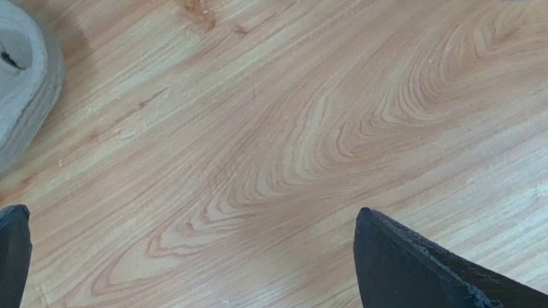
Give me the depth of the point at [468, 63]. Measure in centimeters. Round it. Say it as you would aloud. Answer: thirty-four centimetres
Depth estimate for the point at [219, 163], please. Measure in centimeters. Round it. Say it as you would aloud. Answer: thirty-five centimetres
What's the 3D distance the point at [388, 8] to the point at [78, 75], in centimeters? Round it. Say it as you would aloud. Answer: twenty centimetres
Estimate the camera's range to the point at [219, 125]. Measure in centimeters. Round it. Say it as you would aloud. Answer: thirty-five centimetres
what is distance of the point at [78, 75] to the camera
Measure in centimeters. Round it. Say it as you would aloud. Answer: thirty-seven centimetres
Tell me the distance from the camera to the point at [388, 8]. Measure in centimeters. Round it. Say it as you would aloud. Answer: thirty-five centimetres
